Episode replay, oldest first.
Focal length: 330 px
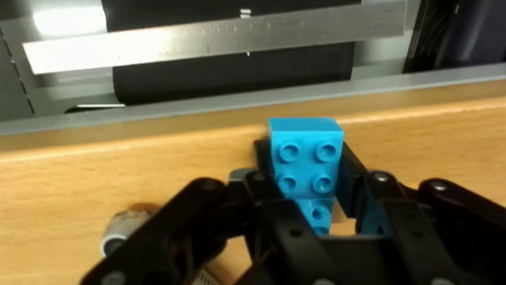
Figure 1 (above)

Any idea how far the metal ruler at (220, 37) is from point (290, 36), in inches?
About 2.3 inches, straight-line.

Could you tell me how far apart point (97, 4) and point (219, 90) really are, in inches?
Close to 5.0 inches.

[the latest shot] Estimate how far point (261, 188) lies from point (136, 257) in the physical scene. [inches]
Close to 2.0 inches.

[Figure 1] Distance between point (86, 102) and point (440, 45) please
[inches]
My estimate is 12.8 inches.

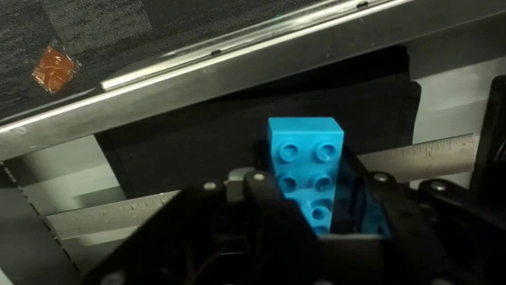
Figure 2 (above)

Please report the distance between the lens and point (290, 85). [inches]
The depth is 8.3 inches.

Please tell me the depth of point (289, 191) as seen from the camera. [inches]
Somewhere near 6.4 inches.

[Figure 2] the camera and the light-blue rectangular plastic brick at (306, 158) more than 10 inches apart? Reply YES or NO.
NO.

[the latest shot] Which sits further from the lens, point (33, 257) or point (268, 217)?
That would be point (33, 257).

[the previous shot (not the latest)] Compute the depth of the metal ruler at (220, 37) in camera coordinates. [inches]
That's 10.8 inches.

